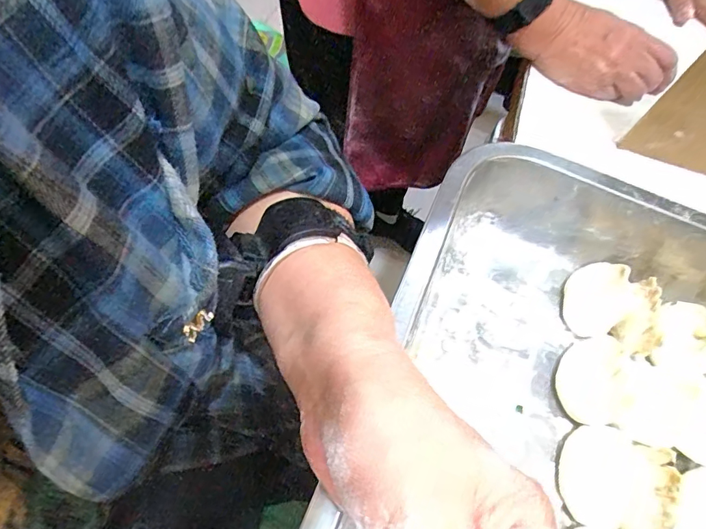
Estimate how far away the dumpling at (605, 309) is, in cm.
31.8
